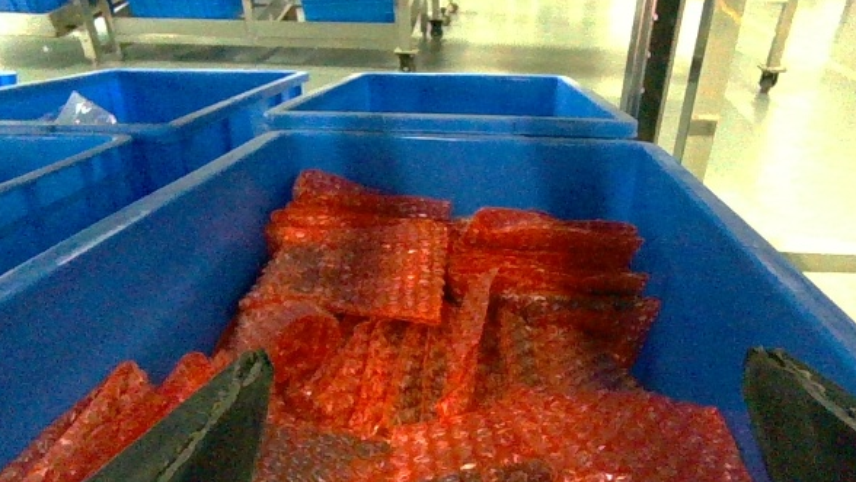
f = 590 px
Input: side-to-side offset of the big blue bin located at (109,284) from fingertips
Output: Left by 7.2 in.
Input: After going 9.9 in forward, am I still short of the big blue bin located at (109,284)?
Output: No.
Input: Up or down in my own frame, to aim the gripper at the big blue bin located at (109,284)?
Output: Down.
